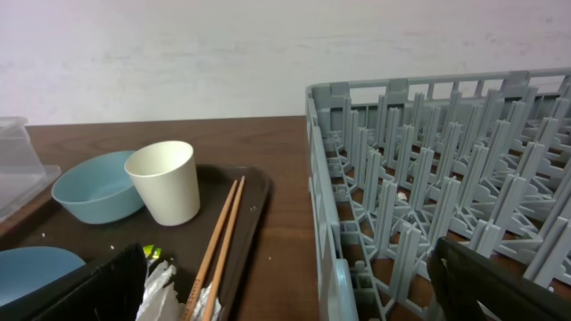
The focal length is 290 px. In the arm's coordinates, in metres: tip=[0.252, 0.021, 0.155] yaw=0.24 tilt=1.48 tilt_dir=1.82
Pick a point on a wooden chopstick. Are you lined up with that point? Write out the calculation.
Wooden chopstick: pixel (199, 281)
Going straight down, the gripper lands: below the picture
Offset right in the picture ≈ -0.095 m
Offset up in the picture ≈ 0.114 m
Picture right, in the arm's axes = (cos(yaw), sin(yaw)) = (cos(0.24), sin(0.24)) = (0.971, 0.238)
Picture up, in the arm's axes = (-sin(yaw), cos(yaw)) = (-0.238, 0.971)
Move = offset right × picture right + offset up × picture up = -0.095 × (0.971, 0.238) + 0.114 × (-0.238, 0.971) = (-0.119, 0.088) m
New position = tip + move = (0.252, 0.021) + (-0.119, 0.088) = (0.133, 0.109) m
Length of the move = √((-0.119)² + 0.088²) = 0.148 m
Lined up (within 0.02 m)? 0.148 ≥ 0.02, so no
